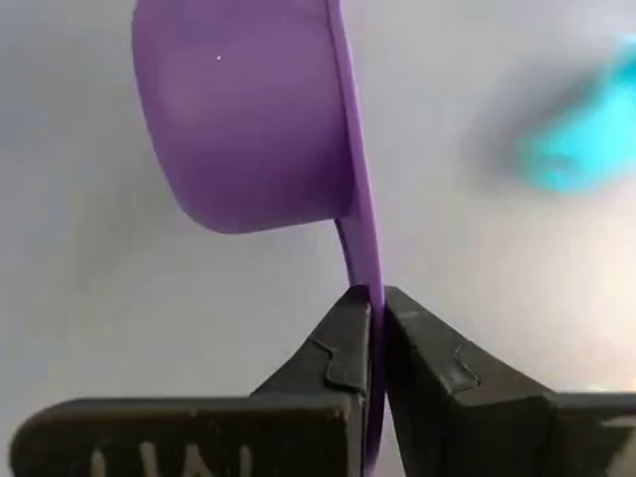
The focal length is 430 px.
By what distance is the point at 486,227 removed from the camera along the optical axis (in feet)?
0.669

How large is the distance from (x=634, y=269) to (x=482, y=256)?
0.356 feet

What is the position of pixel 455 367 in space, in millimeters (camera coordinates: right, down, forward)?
(21, 20, 65)

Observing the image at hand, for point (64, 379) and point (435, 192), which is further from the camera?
point (435, 192)

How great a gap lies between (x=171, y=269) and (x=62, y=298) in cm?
3.3

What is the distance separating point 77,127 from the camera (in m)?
0.153

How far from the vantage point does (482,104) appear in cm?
22.0

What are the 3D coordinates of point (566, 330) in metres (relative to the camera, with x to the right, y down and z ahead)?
(0.124, 0.046, 0.208)

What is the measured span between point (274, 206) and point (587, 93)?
0.246 metres

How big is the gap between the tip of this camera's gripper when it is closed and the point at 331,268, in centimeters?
6.6

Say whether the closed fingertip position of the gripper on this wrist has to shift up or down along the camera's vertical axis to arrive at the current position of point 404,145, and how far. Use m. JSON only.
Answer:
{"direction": "up", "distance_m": 0.062}

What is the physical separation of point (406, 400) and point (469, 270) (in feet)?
0.425

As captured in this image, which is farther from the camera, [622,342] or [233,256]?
[622,342]

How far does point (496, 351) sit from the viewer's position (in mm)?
191

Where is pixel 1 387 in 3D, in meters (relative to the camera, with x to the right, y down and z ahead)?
(-0.092, 0.044, 0.131)

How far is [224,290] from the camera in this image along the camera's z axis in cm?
15.8

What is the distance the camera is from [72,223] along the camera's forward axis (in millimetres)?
146

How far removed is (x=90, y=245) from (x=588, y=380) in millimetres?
229

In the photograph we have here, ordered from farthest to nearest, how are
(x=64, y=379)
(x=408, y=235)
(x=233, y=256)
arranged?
1. (x=408, y=235)
2. (x=233, y=256)
3. (x=64, y=379)

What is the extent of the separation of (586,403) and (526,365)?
0.183m

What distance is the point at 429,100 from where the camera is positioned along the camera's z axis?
209 millimetres

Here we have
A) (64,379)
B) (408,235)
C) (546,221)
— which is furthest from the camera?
(546,221)

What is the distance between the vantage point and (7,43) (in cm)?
15.1

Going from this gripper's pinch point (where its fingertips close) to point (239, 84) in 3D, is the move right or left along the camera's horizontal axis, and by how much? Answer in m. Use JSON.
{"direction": "left", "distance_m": 0.032}

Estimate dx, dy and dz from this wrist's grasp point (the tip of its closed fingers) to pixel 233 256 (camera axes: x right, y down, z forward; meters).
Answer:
(-0.047, -0.012, 0.053)

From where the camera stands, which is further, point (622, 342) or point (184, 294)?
point (622, 342)

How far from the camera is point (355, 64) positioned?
19.8 cm
